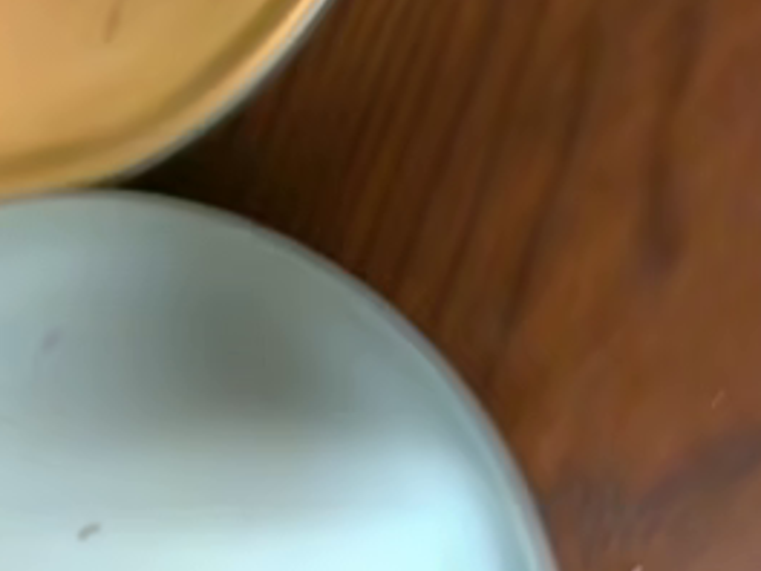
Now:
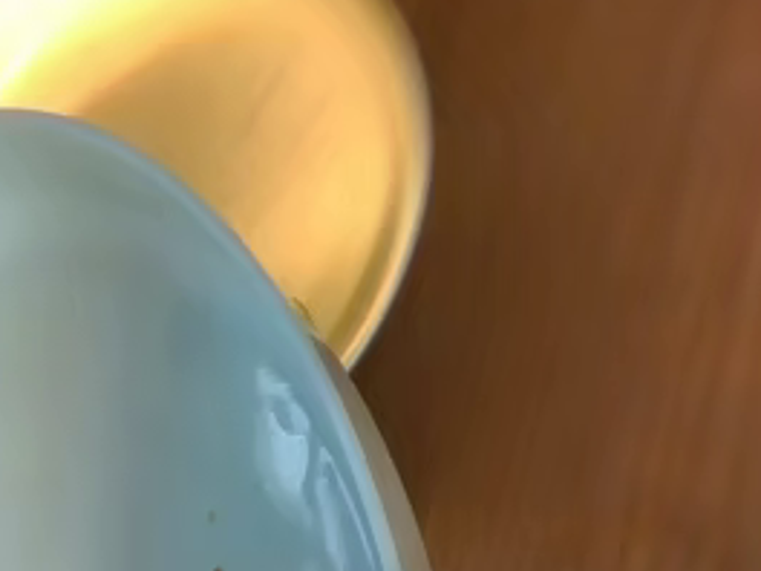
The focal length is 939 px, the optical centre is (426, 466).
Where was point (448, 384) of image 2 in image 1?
out of view
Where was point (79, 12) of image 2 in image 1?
out of view
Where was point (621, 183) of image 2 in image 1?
out of view
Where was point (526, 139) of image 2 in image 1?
out of view
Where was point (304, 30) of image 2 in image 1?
out of view
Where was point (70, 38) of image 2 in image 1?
out of view
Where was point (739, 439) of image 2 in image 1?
out of view
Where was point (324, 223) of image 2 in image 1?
out of view
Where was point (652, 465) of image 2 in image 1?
out of view
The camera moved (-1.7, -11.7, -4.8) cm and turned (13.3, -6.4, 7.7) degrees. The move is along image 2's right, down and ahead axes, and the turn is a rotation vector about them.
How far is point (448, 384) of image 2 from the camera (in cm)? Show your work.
Same point in image 1: out of view, so can't triangulate
Depth ≈ 27.1 cm
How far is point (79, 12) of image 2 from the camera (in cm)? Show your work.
Same point in image 1: out of view, so can't triangulate
Depth ≈ 31.1 cm
